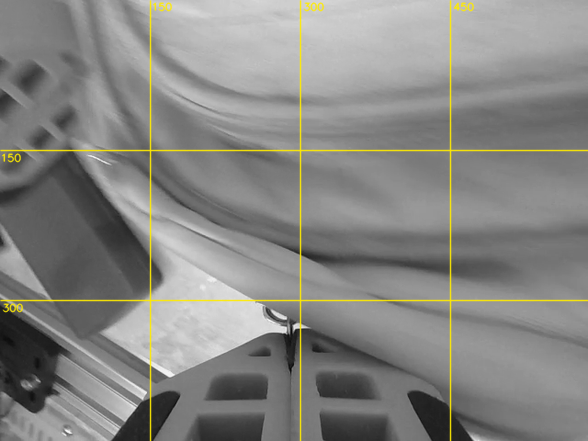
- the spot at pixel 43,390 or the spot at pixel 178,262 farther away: The spot at pixel 43,390
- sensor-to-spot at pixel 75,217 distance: 22.5 cm
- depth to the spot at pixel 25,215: 23.9 cm
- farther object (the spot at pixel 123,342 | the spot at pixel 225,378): The spot at pixel 123,342
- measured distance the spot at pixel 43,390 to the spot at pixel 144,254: 17.1 cm
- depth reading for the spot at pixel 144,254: 23.9 cm
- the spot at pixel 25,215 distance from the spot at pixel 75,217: 4.5 cm
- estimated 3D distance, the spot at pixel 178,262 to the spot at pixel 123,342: 8.9 cm
